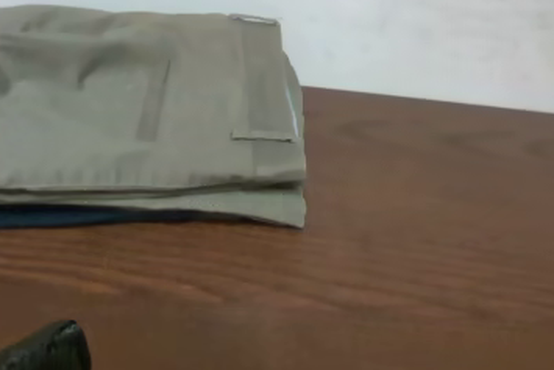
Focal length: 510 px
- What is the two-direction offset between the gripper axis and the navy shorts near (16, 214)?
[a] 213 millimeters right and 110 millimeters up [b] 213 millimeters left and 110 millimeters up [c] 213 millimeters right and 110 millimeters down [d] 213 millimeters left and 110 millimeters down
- [d]
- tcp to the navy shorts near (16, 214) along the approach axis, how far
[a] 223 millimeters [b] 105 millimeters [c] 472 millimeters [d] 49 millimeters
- [a]
